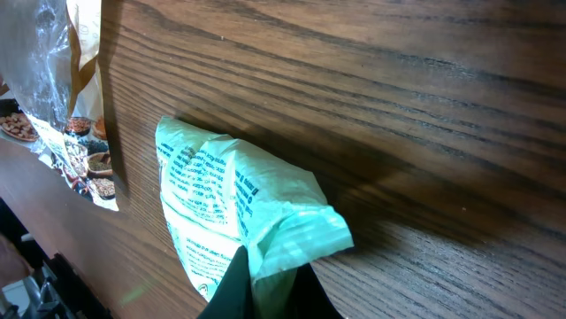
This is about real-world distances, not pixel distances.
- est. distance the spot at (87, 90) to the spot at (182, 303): 16cm
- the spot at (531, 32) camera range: 6cm
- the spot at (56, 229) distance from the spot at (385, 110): 48cm
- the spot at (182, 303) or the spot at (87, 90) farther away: The spot at (182, 303)
